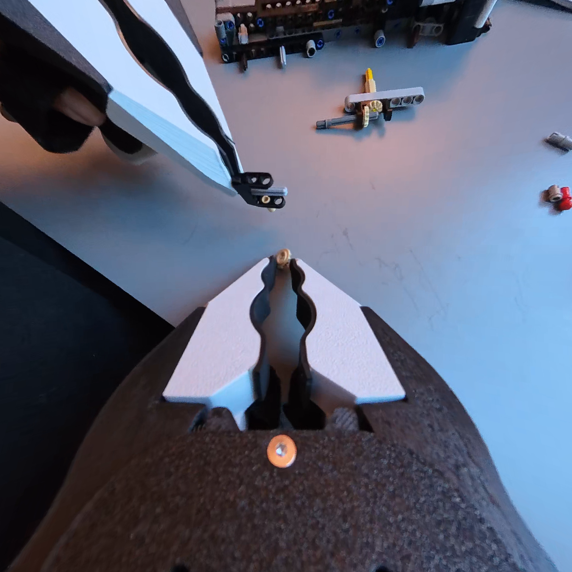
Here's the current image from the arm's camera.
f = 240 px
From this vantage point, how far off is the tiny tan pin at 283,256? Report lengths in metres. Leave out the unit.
0.154
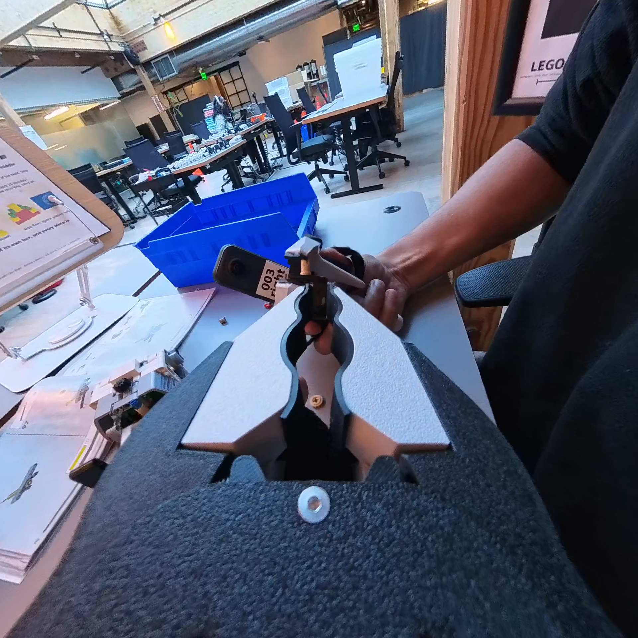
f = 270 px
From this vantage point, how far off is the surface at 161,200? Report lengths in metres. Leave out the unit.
3.550
